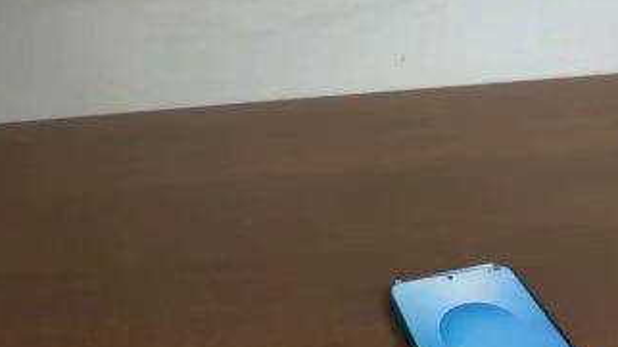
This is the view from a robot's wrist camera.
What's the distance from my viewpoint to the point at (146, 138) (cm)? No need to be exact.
56
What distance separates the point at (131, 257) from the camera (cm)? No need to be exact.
41
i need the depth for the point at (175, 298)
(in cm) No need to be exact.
37
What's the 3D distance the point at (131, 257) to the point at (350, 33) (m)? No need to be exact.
0.31
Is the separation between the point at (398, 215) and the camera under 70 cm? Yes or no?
yes
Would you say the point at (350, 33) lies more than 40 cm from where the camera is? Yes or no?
yes
